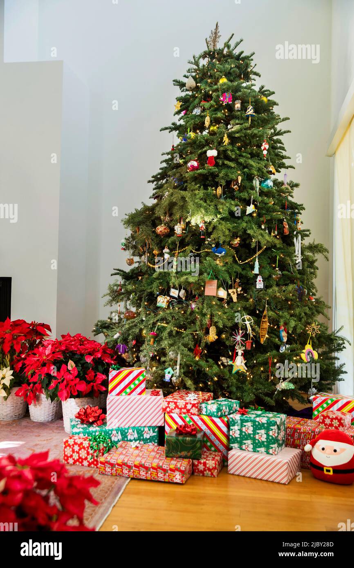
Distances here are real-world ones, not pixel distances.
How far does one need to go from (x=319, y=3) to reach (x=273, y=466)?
17.0ft

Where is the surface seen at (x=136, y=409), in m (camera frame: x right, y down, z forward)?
(-0.25, 0.78, 2.74)

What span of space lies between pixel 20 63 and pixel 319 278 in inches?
165

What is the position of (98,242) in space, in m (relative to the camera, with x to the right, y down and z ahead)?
(-0.98, -0.52, 5.47)

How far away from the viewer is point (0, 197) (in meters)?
4.96

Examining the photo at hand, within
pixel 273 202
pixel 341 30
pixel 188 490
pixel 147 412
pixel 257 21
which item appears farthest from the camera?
pixel 257 21

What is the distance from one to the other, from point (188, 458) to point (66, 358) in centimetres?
130

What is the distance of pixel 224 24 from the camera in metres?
5.28

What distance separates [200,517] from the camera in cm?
193

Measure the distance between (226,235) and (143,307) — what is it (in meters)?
0.87

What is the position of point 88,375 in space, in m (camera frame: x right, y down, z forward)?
(-0.65, 0.67, 3.21)

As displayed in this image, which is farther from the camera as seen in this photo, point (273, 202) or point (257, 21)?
point (257, 21)

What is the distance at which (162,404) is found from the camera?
107 inches

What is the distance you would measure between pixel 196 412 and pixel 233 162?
1763 mm

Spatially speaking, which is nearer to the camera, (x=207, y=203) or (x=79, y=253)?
(x=207, y=203)

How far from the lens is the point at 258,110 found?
11.1 ft

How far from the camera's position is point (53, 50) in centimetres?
557

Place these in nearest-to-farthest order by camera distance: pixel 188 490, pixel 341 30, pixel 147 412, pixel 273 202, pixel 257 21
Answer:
pixel 188 490 → pixel 147 412 → pixel 273 202 → pixel 341 30 → pixel 257 21

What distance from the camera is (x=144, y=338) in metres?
3.39

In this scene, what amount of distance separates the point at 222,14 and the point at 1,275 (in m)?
4.05

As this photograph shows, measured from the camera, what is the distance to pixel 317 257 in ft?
16.8

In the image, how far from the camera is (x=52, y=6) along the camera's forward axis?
5.57 meters

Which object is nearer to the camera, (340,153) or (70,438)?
(70,438)
